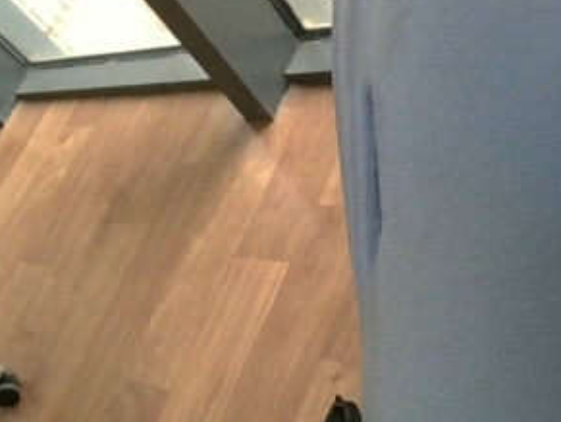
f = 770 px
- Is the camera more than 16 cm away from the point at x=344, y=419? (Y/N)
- N.
